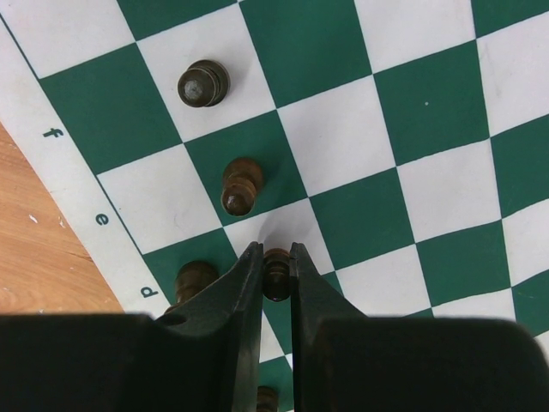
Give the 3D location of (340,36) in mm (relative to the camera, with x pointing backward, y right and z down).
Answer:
(-128, 23, -59)

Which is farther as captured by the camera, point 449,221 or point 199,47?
point 449,221

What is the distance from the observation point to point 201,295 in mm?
94

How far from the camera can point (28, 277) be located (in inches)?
6.45

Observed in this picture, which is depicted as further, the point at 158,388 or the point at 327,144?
the point at 327,144

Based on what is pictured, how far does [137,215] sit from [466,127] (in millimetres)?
135

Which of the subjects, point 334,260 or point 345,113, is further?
point 334,260

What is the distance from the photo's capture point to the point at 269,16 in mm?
125

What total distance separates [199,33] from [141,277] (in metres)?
0.102

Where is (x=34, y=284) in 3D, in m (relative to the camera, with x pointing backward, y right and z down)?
(-0.165, -0.104, 0.034)

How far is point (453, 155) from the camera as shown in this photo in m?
0.145

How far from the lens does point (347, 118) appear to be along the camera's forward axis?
0.139 metres

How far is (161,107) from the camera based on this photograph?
136 millimetres

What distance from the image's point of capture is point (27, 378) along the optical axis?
0.032 metres

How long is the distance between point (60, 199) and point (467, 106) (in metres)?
0.163

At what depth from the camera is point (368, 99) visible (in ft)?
0.447

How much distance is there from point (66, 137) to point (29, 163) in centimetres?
1.8
